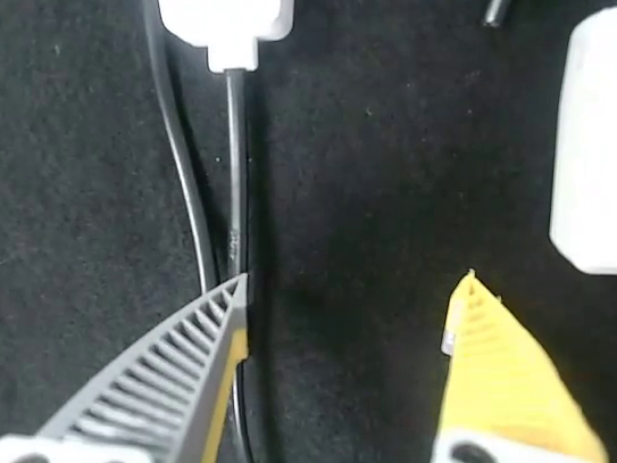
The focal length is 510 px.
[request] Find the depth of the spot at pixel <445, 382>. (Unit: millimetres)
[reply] about 126 mm
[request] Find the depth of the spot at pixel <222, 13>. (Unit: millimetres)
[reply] about 112 mm
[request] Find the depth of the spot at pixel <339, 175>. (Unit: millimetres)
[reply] about 125 mm
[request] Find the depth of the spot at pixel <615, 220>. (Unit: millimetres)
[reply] about 102 mm
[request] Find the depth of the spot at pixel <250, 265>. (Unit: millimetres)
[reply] about 132 mm
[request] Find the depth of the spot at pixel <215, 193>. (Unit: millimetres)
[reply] about 131 mm
